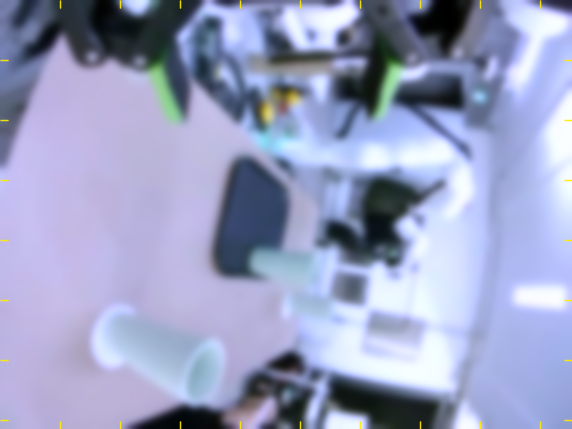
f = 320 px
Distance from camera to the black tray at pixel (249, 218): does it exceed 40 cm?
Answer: Yes.
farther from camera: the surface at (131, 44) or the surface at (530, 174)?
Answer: The surface at (530, 174).
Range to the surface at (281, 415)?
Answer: Approximately 284 cm.
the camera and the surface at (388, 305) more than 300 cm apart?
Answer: Yes.
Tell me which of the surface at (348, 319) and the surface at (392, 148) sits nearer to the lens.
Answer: The surface at (392, 148).
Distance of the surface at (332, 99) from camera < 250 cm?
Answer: No.
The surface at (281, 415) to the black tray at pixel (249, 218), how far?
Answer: Approximately 298 cm.
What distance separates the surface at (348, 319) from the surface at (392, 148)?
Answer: Approximately 378 cm.
